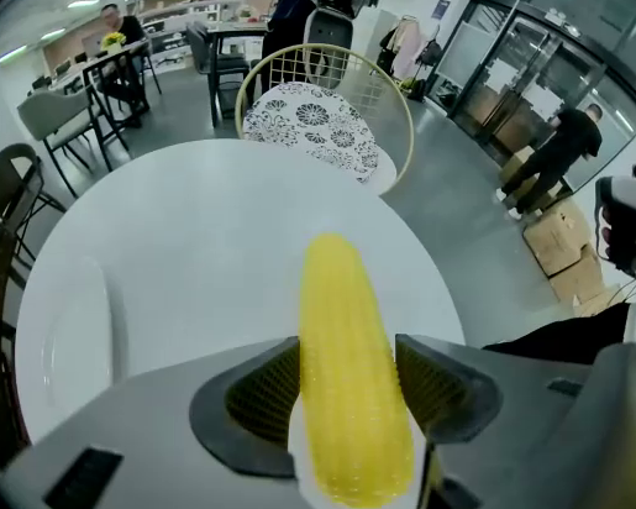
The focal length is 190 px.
distance from camera to the point at [315, 220] (cm)	20
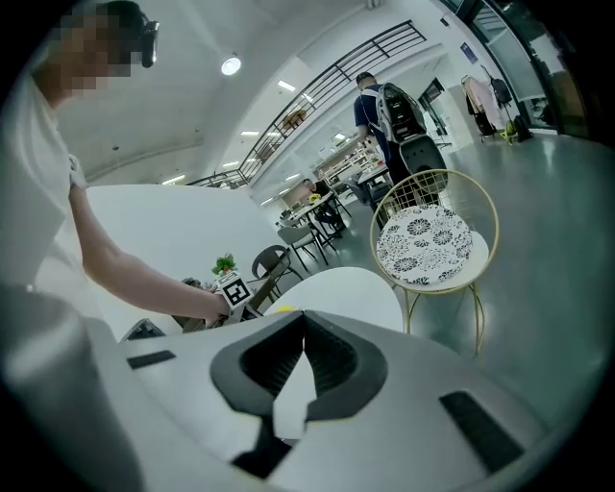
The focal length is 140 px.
distance from camera to the point at [392, 200] (cm)	68
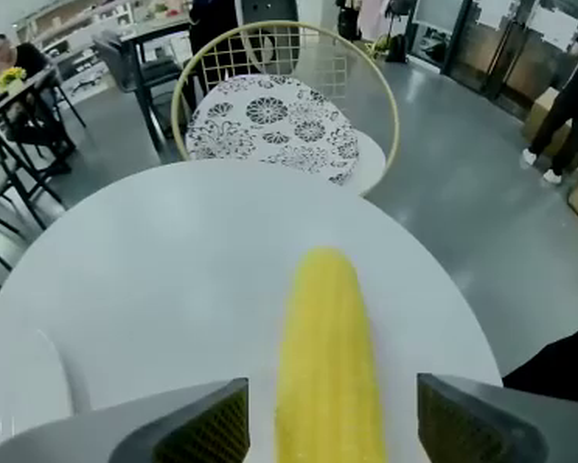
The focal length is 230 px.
distance from camera to the point at [502, 135] (cm)	188
